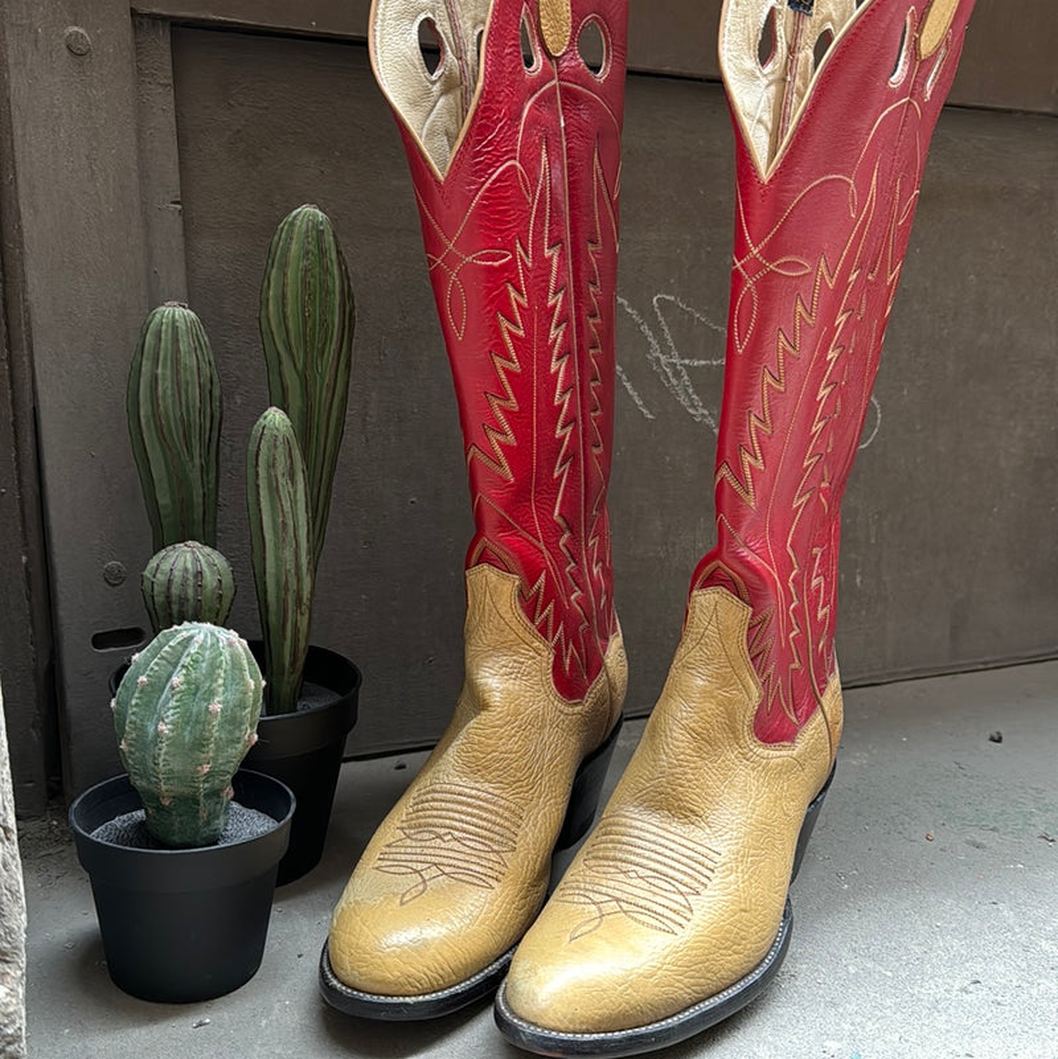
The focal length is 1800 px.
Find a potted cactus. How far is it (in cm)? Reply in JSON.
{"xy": [271, 503], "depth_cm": 102.4}
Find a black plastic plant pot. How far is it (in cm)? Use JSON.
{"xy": [308, 754], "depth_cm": 105.8}
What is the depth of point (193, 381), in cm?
105.3
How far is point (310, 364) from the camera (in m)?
1.08
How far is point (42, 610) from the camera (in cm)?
113.8
